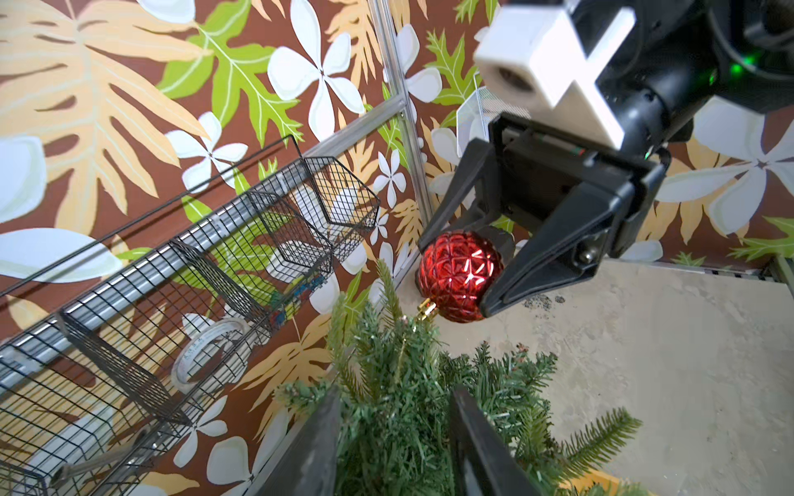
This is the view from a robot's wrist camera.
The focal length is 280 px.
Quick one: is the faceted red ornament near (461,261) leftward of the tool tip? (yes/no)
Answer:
No.
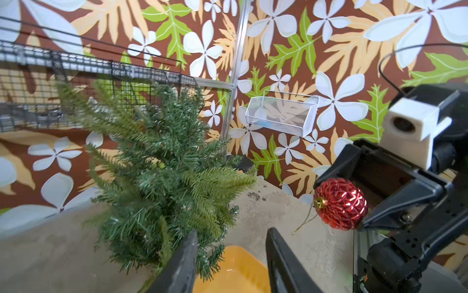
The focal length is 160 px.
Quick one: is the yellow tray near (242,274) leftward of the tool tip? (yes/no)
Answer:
No.
